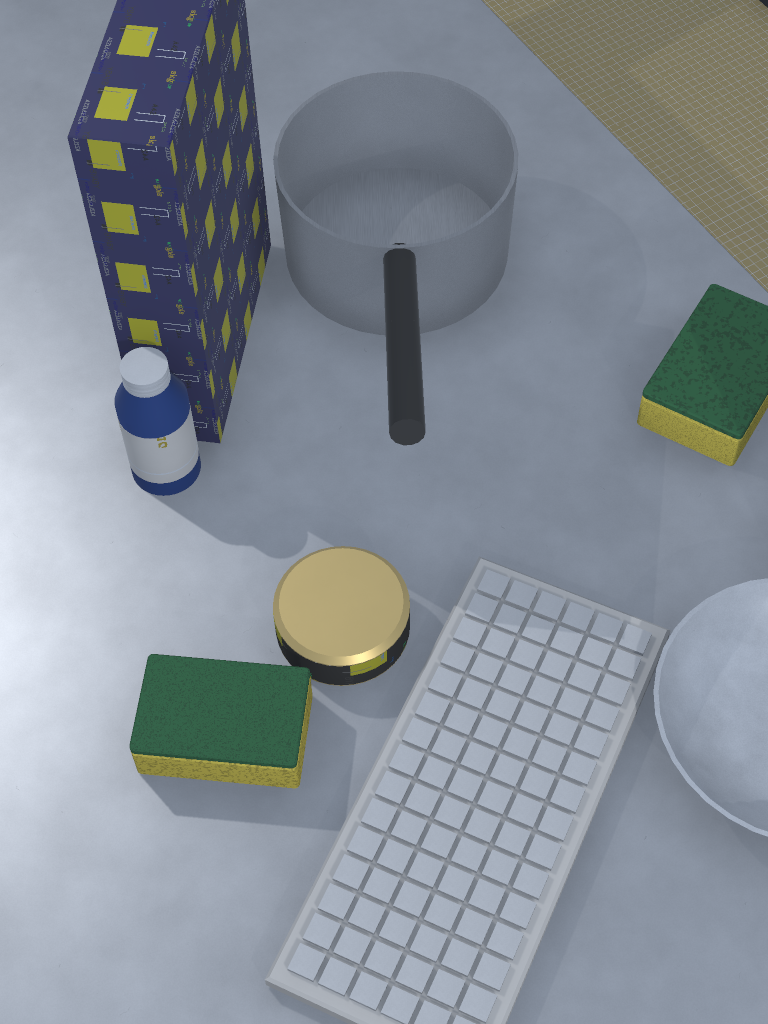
Estimate the camera's range to the can seen at x=342, y=615. Roughly is fine. Reply in plain English.
From the lens, the can seen at x=342, y=615 is about 39 inches away.
So how far is the keyboard seen at x=472, y=809 from the sponge seen at x=222, y=721? Roughly is fine. Reply in plain English.
The real-world distance between the keyboard seen at x=472, y=809 and the sponge seen at x=222, y=721 is approximately 6 inches.
Which is further into the scene, the spot at x=547, y=174 or the keyboard seen at x=472, y=809? Reply in plain English.
Given the spot at x=547, y=174 and the keyboard seen at x=472, y=809, the farther one from the lens is the spot at x=547, y=174.
Tell me the distance from the viewpoint to the sponge seen at x=222, y=721. Roughly is fine. Reply in plain English.
The camera sees the sponge seen at x=222, y=721 at a depth of 38 inches.
Which one's nearer, the spot at x=89, y=390 or the box seen at x=177, y=189? Reply in plain English.
Checking the spot at x=89, y=390 against the box seen at x=177, y=189, the one with less depth is the box seen at x=177, y=189.
Can you tell if the spot at x=206, y=110 is closer to the camera than the spot at x=591, y=84? Yes or no?
yes
92 inches: is the spot at x=687, y=652 farther than that from the camera? Yes or no?
no
I'd like the distance from the camera to the spot at x=765, y=335. Roughly is fine. Reply in plain English.
Along the camera's viewing axis, the spot at x=765, y=335 is 43 inches out.
